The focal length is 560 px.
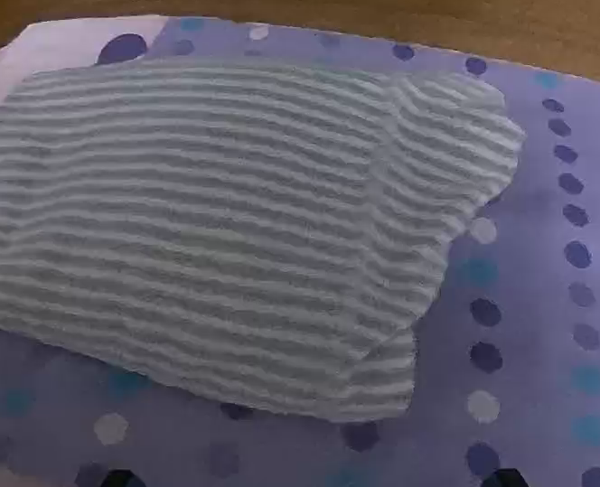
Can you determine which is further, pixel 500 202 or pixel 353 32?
pixel 353 32

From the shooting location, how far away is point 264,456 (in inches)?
6.65

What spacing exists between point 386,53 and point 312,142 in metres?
0.15

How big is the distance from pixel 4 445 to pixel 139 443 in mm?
55

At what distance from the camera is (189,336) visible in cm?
17.1

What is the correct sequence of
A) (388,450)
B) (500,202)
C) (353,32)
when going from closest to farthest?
(388,450) → (500,202) → (353,32)

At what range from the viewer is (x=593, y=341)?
191 millimetres

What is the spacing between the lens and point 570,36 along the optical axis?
0.933 feet

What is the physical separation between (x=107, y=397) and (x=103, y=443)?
1.8 cm

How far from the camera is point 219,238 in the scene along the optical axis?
177 mm

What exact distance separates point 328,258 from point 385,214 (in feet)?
0.08

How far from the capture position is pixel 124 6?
1.138 feet

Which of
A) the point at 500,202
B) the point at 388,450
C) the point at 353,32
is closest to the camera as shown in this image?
the point at 388,450

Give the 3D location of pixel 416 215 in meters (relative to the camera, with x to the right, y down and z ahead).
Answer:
(0.037, -0.009, 0.174)

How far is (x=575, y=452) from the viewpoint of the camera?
0.16 meters

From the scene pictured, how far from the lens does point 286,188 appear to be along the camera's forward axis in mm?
181

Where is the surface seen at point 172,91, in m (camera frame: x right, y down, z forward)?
(-0.049, -0.059, 0.205)

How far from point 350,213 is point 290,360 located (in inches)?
1.97

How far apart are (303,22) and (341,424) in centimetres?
25.1

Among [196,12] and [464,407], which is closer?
[464,407]

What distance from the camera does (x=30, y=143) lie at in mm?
211

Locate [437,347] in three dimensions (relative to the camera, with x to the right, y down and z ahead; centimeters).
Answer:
(4.9, 3.6, 19.2)

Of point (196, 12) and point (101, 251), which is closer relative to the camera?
point (101, 251)
